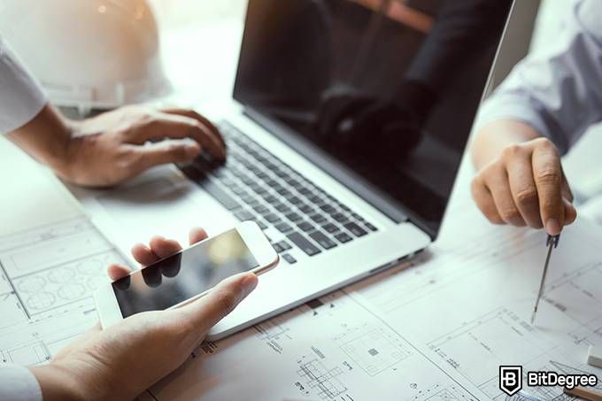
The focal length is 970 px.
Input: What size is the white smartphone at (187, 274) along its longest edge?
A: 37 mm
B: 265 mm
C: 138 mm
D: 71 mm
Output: C
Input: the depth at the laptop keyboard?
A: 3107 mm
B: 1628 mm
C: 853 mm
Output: C
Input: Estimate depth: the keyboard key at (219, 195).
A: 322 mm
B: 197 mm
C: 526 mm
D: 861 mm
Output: D
